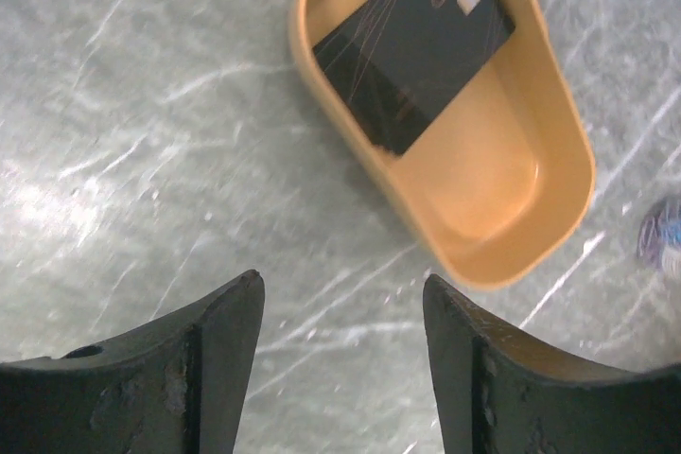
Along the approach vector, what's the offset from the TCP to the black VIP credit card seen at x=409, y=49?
9.8 cm
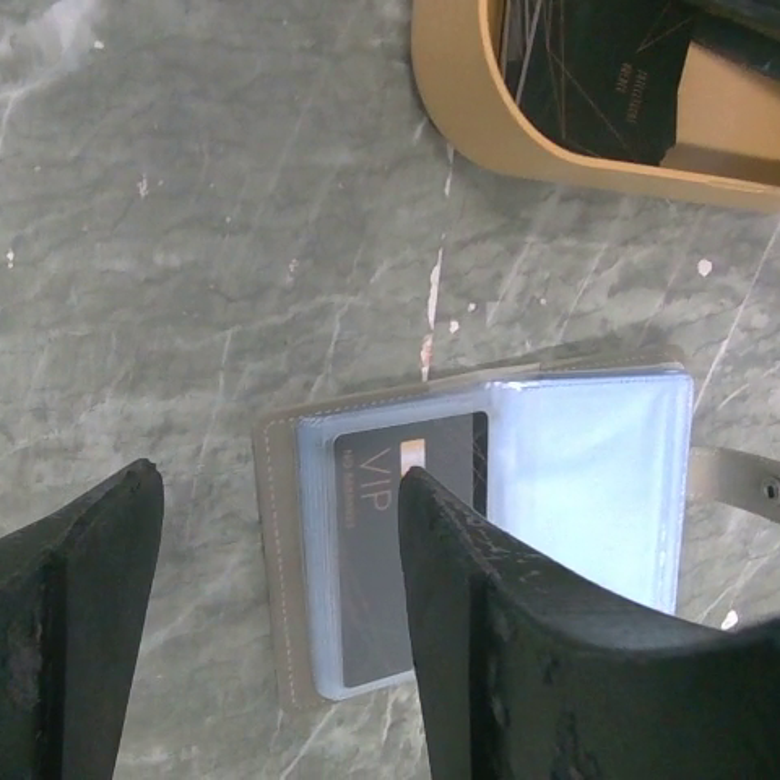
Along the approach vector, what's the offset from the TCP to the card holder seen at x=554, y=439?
5.6 cm
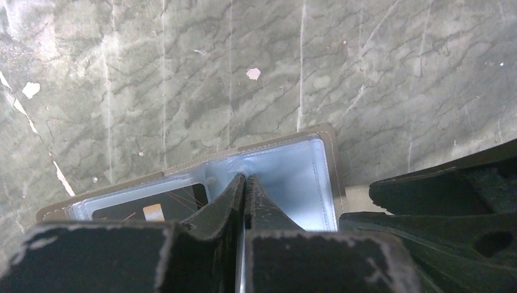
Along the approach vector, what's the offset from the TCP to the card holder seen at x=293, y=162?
1.1 cm
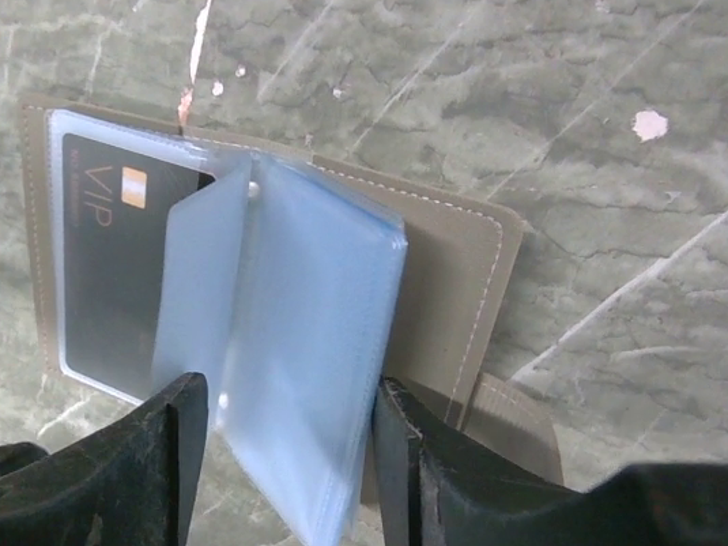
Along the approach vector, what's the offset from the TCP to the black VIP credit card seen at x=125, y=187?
6.1 cm
